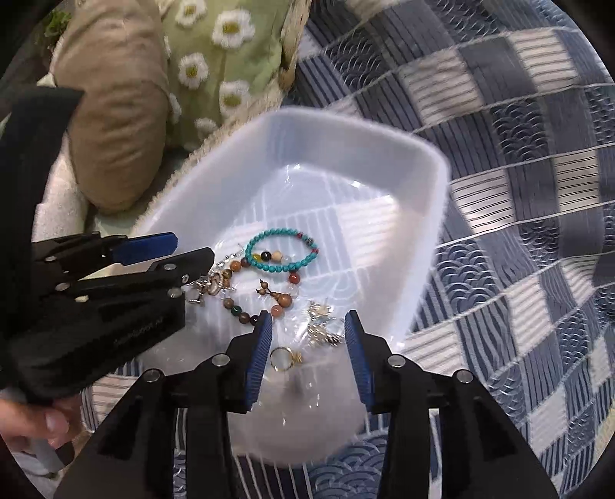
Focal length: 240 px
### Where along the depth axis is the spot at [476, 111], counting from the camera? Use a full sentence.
Seen from the camera, the spot at [476, 111] lies at a depth of 0.167 m.

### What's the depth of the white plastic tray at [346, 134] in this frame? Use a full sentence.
In camera coordinates, the white plastic tray at [346, 134] has a depth of 0.227 m.

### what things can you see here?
a plastic bin, beaded bracelets, small metal jewelry, black grippers with blue tips, part of a hand, cushions and a patterned cloth.

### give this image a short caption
gripper over a bin of jewelry

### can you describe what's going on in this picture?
a white translucent plastic bin holding some beaded bracelets and small metal jewelry sits on a blue and white patterned fabric. a black gripper with blue-tipped fingers reaches in from the bottom, and another black device with a hand near it is on the left. there are cushions at the top left, one of them green with white daisies.

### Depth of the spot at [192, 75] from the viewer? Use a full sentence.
In camera coordinates, the spot at [192, 75] has a depth of 0.187 m.

